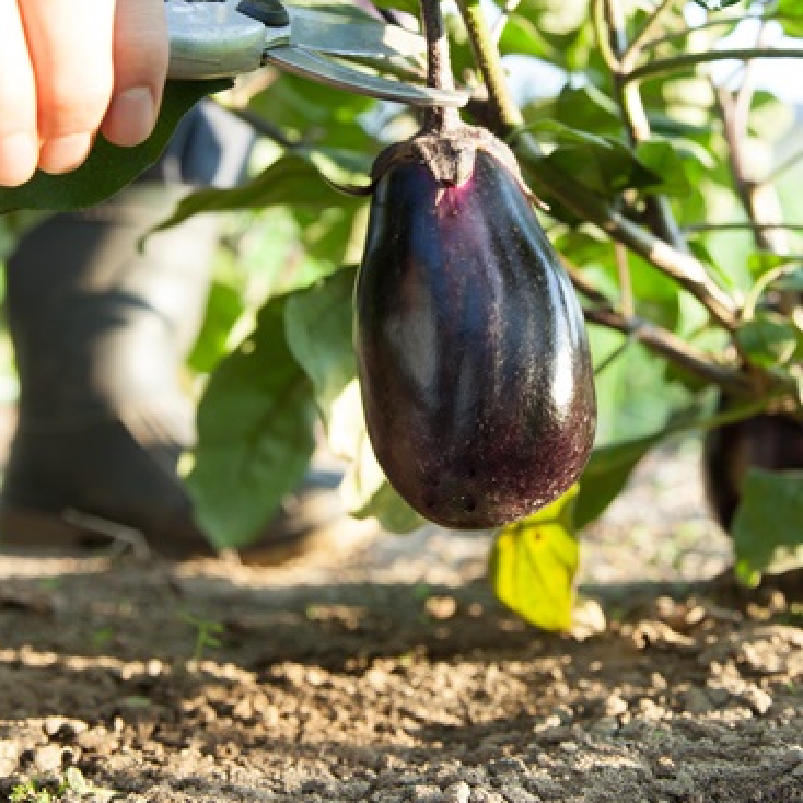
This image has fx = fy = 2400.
**I'm about to grab the eggplant @ 469,338. How wide is it? Use a full sentence.**
The eggplant @ 469,338 is roughly 2.8in across.

**Need to know how long the eggplant @ 469,338 is before moving on. Use a full sentence.**
Lengthwise, the eggplant @ 469,338 comes in at around 4.9in.

**Tell me the distance between the camera and the pruning shears. Use a full sentence.**
The pruning shears lie at roughly 29.6in from the camera.

**Is the eggplant @ 469,338 or is the rubber boot @ 121,366 the farther one from the camera? Use a full sentence.**
In terms of distance to the camera, between the eggplant @ 469,338 and the rubber boot @ 121,366 the larger belongs to the rubber boot.

